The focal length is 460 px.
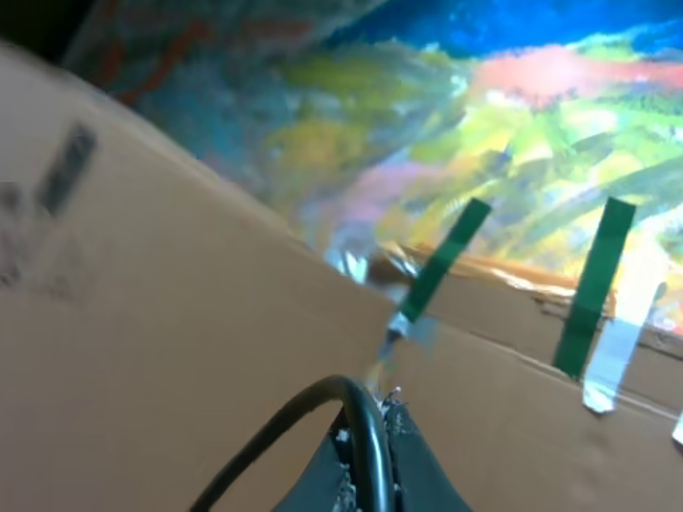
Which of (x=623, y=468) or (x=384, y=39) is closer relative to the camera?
(x=623, y=468)

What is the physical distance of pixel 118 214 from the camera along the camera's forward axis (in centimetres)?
38.0

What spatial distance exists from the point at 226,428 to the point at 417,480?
53.5cm

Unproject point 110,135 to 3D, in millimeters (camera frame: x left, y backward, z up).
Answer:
(171, -359, 90)

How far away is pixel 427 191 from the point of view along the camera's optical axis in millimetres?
946

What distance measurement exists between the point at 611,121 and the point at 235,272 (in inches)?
29.81

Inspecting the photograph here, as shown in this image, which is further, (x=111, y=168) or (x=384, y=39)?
(x=384, y=39)

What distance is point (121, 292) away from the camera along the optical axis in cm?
40.0

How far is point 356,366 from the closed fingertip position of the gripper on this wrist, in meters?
0.687

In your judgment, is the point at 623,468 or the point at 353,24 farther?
the point at 353,24

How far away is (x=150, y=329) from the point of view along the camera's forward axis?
430mm

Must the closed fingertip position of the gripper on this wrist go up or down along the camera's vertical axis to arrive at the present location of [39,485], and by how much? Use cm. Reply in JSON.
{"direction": "down", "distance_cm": 15.0}

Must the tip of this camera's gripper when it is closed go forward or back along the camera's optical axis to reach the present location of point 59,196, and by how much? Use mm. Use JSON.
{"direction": "forward", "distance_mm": 248}

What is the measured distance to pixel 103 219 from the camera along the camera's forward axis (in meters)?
0.372

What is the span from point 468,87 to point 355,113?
27.0 cm

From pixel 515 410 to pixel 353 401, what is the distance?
738 mm

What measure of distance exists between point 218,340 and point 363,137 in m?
0.695

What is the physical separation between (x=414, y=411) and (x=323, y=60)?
89.7 centimetres

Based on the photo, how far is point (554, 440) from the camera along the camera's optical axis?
2.269 feet

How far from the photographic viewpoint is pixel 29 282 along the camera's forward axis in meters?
0.342

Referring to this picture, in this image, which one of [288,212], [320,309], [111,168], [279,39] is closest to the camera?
[111,168]

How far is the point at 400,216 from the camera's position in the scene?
95.1cm

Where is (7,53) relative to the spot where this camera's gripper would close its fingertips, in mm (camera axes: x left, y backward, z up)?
(211, -205, 158)

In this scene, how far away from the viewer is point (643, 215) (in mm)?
749

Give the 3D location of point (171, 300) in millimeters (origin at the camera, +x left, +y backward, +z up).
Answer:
(156, -440, -41)

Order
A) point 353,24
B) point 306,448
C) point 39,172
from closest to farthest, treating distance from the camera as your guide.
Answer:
point 39,172, point 306,448, point 353,24

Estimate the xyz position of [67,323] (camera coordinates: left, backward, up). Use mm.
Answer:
(209, -371, -52)
